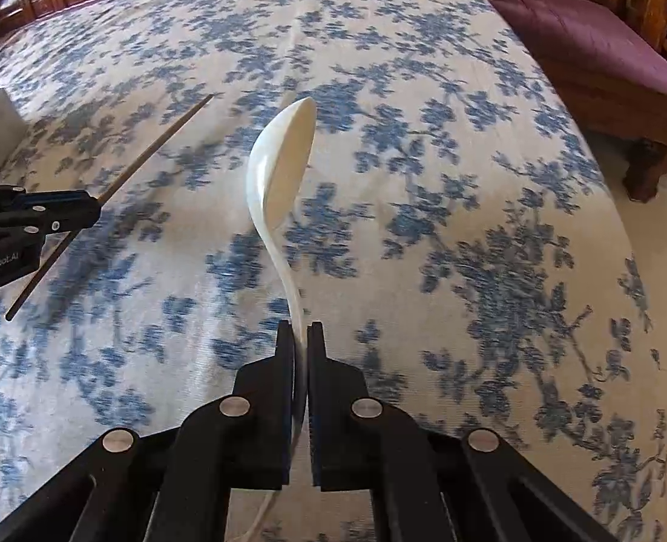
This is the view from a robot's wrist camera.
camera range gap the point at (x=181, y=30) over the point at (x=457, y=455) (inches) = 10.8
the point at (x=68, y=84) range from camera (inches) = 12.0
the point at (x=446, y=253) z-depth (inches) = 7.2
Euclidean distance the point at (x=255, y=246) to the point at (x=612, y=284) (inches) = 8.0
the point at (x=612, y=284) observed depth (inches) = 6.7
measured depth of the point at (x=255, y=246) (inches) = 7.4
camera range to the point at (x=196, y=270) (inches) = 7.1
the point at (x=196, y=270) → the point at (x=68, y=84) length (inches) = 13.1
